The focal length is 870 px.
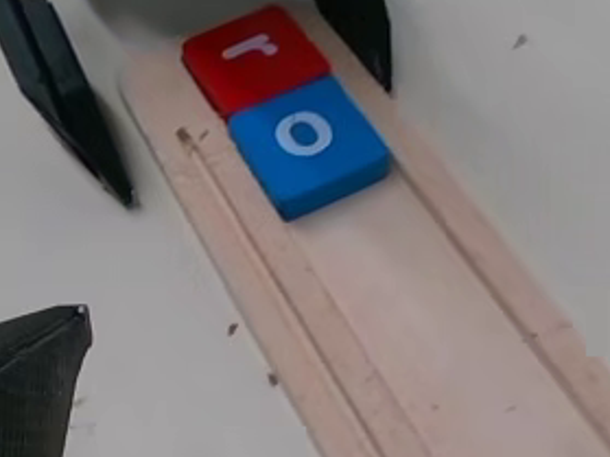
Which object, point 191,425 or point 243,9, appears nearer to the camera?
point 191,425

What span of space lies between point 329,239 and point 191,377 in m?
0.050

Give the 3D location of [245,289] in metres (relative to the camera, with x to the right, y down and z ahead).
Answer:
(-0.015, 0.016, 0.218)

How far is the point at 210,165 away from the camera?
237 millimetres

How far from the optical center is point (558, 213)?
0.739 ft

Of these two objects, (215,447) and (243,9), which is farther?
(243,9)

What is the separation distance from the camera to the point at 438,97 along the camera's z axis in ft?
0.817

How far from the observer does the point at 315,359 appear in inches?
8.16

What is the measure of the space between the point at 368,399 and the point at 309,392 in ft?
0.046

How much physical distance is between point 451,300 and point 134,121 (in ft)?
0.341

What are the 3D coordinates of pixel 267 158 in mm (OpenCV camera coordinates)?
(-10, -18, 226)

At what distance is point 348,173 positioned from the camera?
0.730ft

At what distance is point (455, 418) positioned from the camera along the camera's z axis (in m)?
0.197

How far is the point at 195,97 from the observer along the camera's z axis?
0.250m

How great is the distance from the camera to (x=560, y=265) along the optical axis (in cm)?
21.6

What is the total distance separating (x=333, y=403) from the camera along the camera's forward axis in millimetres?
201

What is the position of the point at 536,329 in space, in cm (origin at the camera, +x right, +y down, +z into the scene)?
(5.5, 2.4, 20.7)

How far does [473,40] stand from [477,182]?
5.3 cm

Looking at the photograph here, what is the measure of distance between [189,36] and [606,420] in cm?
16.2

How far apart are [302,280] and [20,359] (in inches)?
5.46
